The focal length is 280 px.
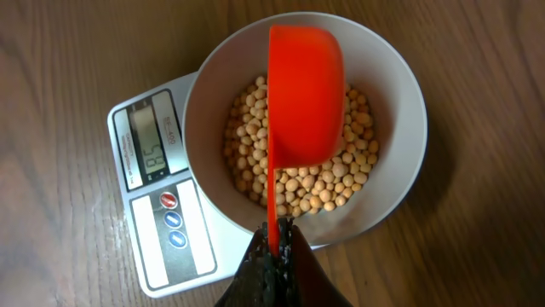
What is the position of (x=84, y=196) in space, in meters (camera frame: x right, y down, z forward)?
(-0.155, 0.037, 0.229)

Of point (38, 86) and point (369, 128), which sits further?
point (38, 86)

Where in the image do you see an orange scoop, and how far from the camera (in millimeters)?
(305, 94), 104 millimeters

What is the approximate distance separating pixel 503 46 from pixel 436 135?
0.305 ft

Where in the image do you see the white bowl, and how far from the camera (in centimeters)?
(383,77), 14.6 centimeters

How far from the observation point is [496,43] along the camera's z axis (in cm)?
22.0

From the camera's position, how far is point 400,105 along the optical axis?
0.461 feet

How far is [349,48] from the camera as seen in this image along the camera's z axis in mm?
152

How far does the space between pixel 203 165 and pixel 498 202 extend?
0.684 feet

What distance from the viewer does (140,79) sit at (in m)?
0.245

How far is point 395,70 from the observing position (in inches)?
5.47

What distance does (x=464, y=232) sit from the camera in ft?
0.642

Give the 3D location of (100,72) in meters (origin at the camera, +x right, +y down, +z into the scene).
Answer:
(-0.155, -0.073, 0.251)

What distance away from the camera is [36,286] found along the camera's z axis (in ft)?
0.716

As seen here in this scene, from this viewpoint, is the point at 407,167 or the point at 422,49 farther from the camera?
the point at 422,49

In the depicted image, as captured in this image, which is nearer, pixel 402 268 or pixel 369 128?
pixel 369 128

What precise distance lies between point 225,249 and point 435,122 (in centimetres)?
18.4

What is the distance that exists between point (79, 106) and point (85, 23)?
8.4 centimetres

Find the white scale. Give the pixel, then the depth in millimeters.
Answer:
[162, 256], 197 millimeters

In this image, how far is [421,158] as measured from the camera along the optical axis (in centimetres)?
12.5
